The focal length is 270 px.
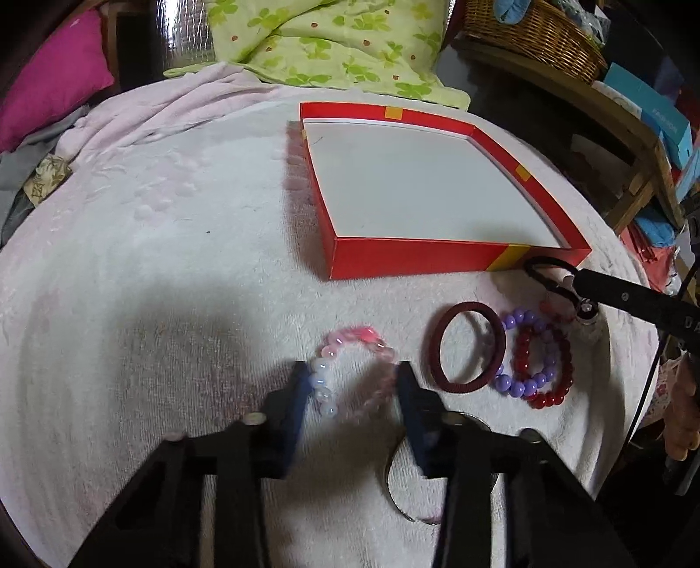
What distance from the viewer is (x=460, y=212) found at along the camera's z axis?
206 millimetres

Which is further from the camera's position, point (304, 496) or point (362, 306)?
point (362, 306)

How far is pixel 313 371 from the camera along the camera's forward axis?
127mm

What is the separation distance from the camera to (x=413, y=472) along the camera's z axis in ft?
0.35

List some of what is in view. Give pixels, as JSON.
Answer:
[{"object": "purple bead bracelet", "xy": [516, 385]}, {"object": "green leaf-print quilt", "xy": [332, 44]}, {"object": "red bead bracelet", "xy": [548, 395]}, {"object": "magenta cushion", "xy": [52, 74]}, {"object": "metal bangle", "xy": [391, 485]}, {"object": "maroon hair tie", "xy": [468, 344]}]

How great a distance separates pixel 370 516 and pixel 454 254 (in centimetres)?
15.0

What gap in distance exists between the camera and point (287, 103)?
1.206 feet

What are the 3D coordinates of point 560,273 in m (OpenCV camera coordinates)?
(0.200, -0.025, 0.196)

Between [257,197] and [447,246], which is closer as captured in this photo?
[447,246]

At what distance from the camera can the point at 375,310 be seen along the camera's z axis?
150 millimetres

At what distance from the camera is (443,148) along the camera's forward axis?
286 millimetres

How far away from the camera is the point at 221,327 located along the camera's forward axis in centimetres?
13.2

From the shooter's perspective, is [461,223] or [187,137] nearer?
[461,223]

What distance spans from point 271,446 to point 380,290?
110 mm

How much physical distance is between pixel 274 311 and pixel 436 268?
4.01 inches

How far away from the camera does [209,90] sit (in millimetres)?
308

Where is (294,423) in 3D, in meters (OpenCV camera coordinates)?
(-0.019, 0.042, 0.084)

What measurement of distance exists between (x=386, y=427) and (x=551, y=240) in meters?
0.26
